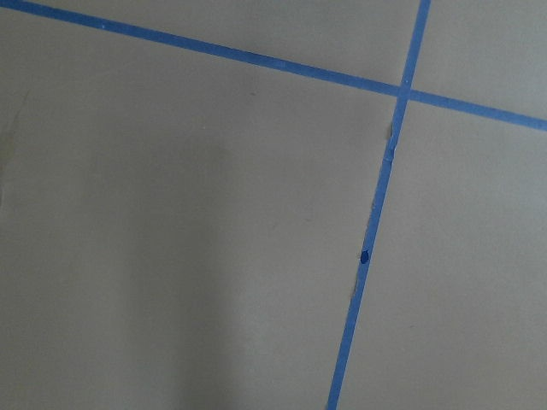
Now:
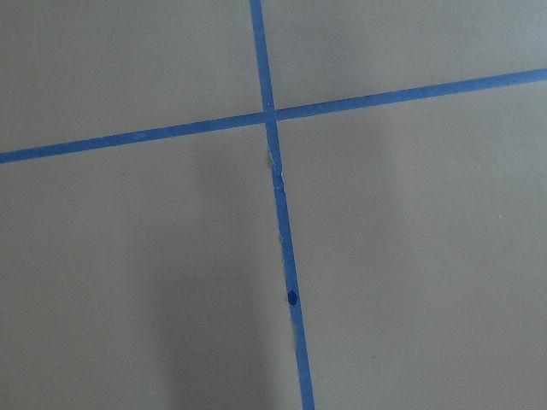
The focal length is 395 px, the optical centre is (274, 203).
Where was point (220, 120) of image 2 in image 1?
[358, 78]
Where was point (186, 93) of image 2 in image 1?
[337, 41]
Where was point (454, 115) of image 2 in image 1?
out of view
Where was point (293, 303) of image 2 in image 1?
[363, 262]
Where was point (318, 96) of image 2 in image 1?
[452, 91]
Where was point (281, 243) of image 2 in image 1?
[372, 208]
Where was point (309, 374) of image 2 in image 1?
[355, 323]
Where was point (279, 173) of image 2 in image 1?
[393, 148]
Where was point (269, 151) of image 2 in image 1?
[391, 124]
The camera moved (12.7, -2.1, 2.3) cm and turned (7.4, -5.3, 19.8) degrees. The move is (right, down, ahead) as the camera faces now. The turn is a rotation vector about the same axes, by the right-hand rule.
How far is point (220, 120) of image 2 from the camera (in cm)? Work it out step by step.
In image 1: (358, 78)
Lens distortion: small
With the camera's turn undone = (358, 78) rotated by (-7.4, 5.3, -19.8) degrees = (354, 103)
Disparity in x = 354 - 220 = 134 px
Pixels from centre = 354 - 274 = 80 px
Depth = (focal length * move right - pixels from centre * move ahead) / disparity = (395 * 12.7 - 80 * 2.3) / 134 = (5016.5 - 184) / 134 = 4832.5 / 134 = 36.1 cm
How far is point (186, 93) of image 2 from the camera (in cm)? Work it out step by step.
In image 1: (337, 41)
Lens distortion: small
With the camera's turn undone = (337, 41) rotated by (-7.4, 5.3, -19.8) degrees = (322, 78)
Disparity in x = 322 - 186 = 136 px
Pixels from centre = 322 - 274 = 48 px
Depth = (focal length * move right - pixels from centre * move ahead) / disparity = (395 * 12.7 - 48 * 2.3) / 136 = (5016.5 - 110.4) / 136 = 4906.1 / 136 = 36.1 cm
